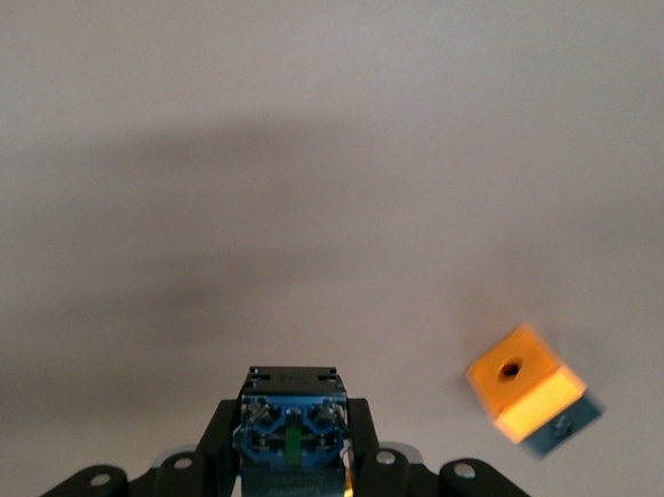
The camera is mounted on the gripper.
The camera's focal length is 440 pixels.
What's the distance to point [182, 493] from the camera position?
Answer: 0.100 meters.
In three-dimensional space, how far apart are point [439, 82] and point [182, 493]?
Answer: 0.332 meters.
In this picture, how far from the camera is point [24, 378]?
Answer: 0.422 meters.
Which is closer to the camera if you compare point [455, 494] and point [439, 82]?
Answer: Point [455, 494].
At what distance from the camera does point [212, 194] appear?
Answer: 0.371 meters.
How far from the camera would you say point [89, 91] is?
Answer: 0.342 meters.
